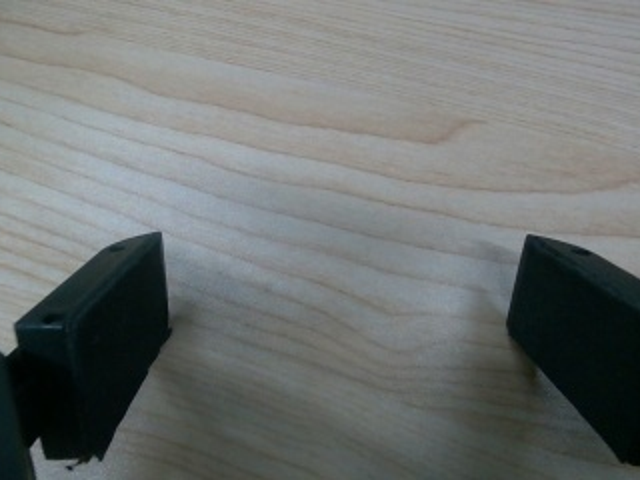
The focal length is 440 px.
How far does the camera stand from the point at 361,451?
0.296 ft

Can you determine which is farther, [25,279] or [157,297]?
[25,279]

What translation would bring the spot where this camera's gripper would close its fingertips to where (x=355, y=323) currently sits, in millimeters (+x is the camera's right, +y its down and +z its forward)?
(6, 13, -10)

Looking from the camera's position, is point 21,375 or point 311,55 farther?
point 311,55

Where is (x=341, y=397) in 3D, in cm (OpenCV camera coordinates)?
(0.4, 3.4, 9.5)

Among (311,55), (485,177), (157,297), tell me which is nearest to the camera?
(157,297)

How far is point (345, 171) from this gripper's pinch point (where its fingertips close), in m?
0.028

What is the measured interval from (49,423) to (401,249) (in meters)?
0.083

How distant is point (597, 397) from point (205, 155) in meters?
0.105

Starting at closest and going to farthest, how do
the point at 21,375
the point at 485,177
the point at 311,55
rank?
1. the point at 21,375
2. the point at 485,177
3. the point at 311,55

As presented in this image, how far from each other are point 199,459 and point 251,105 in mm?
98

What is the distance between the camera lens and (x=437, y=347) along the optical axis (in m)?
0.101

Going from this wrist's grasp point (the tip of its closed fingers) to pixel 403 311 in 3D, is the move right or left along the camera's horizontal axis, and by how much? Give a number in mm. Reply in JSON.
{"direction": "right", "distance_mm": 17}

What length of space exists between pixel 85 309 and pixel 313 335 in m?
0.053

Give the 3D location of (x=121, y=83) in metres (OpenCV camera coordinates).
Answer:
(-0.064, -0.050, 0.135)

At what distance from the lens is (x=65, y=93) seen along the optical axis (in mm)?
132

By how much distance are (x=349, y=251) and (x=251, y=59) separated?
7.6 centimetres

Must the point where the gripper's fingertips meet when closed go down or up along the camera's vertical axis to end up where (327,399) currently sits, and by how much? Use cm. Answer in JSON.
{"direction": "down", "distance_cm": 2.8}

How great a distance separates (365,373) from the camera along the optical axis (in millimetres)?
97

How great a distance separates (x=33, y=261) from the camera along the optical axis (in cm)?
10.6

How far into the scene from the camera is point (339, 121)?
13.1 centimetres

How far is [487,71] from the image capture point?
143mm

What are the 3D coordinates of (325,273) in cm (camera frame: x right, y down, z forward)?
(0.1, 0.8, 10.8)

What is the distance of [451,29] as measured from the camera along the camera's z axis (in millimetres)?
152

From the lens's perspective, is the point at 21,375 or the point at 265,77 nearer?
the point at 21,375

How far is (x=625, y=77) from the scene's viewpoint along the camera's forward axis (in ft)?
0.472

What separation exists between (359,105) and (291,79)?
0.078 ft
